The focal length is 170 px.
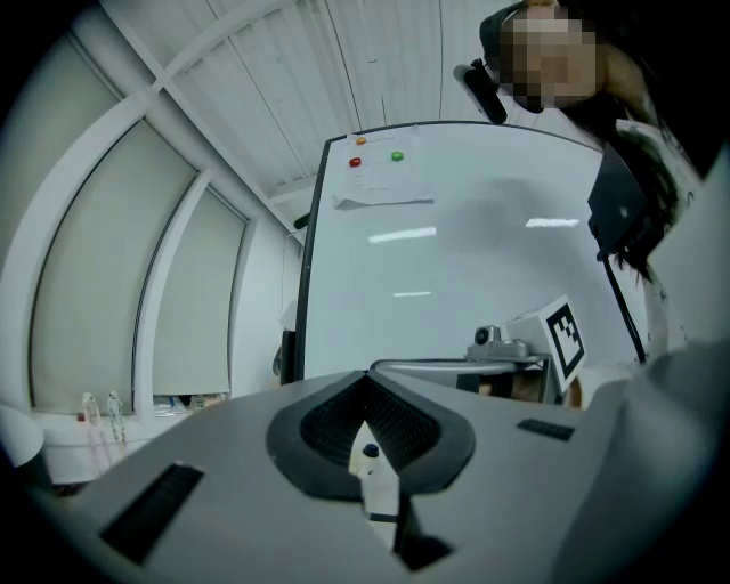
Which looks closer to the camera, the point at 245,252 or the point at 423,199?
the point at 423,199

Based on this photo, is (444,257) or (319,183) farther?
(319,183)

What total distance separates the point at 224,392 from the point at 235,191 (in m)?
2.152

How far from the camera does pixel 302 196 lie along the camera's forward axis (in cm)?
186.4

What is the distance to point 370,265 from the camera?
0.283m

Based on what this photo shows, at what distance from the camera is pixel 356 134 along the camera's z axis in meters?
0.414

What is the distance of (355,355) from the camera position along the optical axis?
0.822ft

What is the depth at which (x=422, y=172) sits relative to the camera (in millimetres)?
309

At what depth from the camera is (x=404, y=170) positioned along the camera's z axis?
0.322 m

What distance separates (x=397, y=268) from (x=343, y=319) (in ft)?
0.388

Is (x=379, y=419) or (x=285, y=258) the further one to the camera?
(x=285, y=258)

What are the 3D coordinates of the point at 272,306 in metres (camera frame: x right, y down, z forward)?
(-1.170, 0.187, 1.987)

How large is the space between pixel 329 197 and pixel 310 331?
0.940 feet

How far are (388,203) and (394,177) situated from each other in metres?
0.076

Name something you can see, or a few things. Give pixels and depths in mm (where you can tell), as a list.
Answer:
- dark blue cap (371,451)
- whiteboard (456,251): 252 mm

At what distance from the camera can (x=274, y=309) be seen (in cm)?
201.6

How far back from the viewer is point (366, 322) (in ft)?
0.852

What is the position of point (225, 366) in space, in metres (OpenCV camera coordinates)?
(-1.401, 0.753, 1.353)
